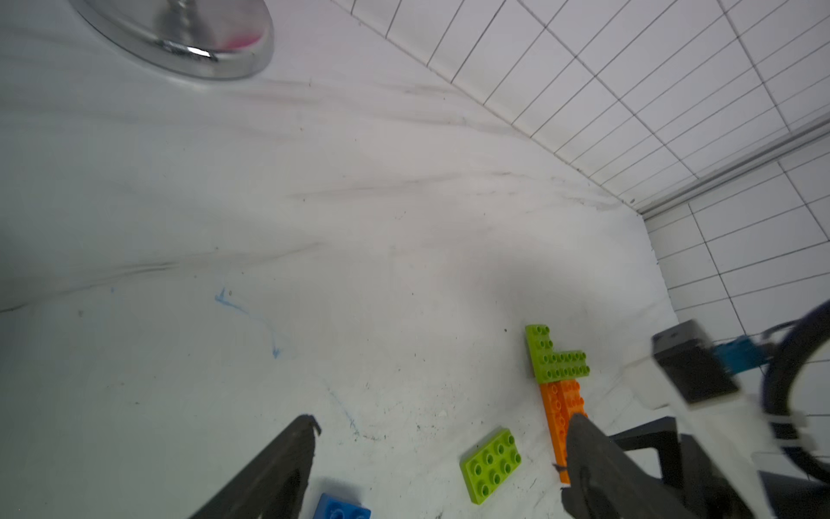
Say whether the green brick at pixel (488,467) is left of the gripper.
Nope.
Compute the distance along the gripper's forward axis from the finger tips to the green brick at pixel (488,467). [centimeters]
Roughly 9.7 centimeters ahead of the tips.
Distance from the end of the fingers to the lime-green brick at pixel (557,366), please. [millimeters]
Approximately 315 millimeters.
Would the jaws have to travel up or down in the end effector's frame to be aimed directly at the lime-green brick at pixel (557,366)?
It's down.
